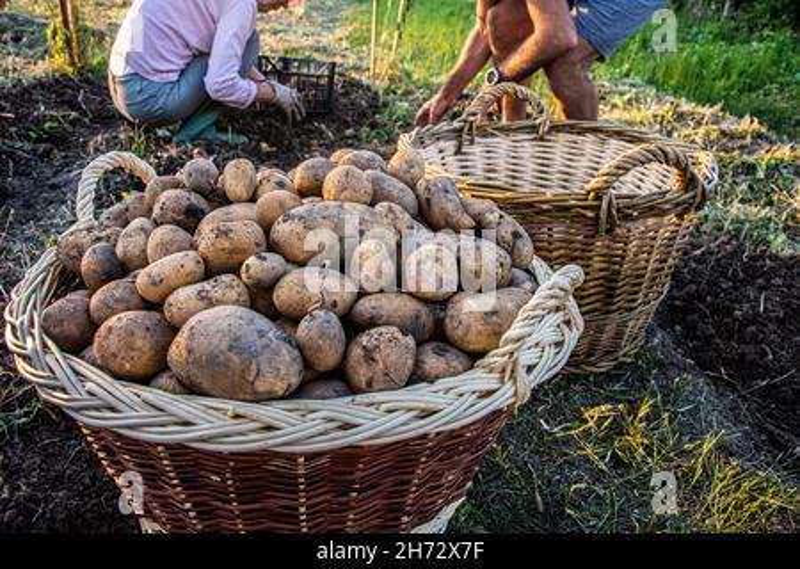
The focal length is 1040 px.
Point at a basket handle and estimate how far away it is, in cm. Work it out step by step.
Position in the image: (539, 331)
Endpoints: (514, 406), (571, 265)
Size in the image = √((571 - 514)² + (406 - 265)²) = 152 px
Actual size ≈ 13.7 cm
Distance from the camera = focal length × actual size / size in the image = 1040 × 13.7 / 152 = 93.7 cm
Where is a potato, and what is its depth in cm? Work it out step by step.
Position in the image: (235, 356)
Endpoints: (173, 342), (301, 370)
Size in the image = √((301 - 173)² + (370 - 342)²) = 131 px
Actual size ≈ 11.3 cm
Distance from the camera = focal length × actual size / size in the image = 1040 × 11.3 / 131 = 89.7 cm
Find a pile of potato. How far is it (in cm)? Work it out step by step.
Position in the image: (294, 278)
Endpoints: (45, 310), (528, 264)
Size in the image = √((528 - 45)² + (310 - 264)²) = 485 px
Actual size ≈ 46.0 cm
Distance from the camera = focal length × actual size / size in the image = 1040 × 46.0 / 485 = 98.6 cm
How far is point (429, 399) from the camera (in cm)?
88.8
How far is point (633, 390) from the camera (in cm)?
137.8
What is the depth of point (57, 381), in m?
0.910
